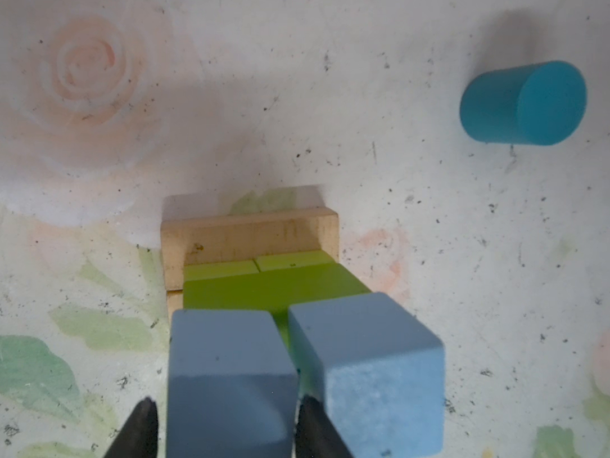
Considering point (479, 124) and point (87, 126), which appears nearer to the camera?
point (87, 126)

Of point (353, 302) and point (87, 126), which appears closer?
point (353, 302)

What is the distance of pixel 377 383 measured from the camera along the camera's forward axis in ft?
0.312

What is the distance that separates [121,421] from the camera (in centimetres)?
17.2

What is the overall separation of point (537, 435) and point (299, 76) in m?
0.231

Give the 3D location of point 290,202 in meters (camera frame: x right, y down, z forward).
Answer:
(-0.008, -0.012, 0.173)

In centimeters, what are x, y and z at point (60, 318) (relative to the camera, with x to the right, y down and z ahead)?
(-10.8, 3.7, 15.2)

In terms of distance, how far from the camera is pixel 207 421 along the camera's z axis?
8.4 cm

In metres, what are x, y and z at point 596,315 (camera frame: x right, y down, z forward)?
(0.151, 0.042, 0.242)

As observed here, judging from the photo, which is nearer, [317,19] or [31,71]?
[31,71]

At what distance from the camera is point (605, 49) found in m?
0.204

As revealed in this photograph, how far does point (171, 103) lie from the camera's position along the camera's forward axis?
0.480ft

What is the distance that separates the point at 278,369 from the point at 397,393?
2.9 cm

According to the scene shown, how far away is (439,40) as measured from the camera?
17.7 centimetres

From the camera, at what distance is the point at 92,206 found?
14.6 centimetres

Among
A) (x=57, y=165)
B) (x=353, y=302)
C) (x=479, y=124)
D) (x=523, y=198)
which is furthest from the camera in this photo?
(x=523, y=198)

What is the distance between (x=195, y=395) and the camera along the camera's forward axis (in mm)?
82

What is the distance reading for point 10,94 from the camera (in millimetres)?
126

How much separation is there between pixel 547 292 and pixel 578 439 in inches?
3.67

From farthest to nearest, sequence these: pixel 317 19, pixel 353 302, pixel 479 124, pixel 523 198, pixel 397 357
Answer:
pixel 523 198 > pixel 479 124 > pixel 317 19 > pixel 353 302 > pixel 397 357

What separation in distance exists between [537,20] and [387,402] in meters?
0.177

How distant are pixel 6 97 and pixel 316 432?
0.501 ft

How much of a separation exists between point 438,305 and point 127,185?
16.1 cm
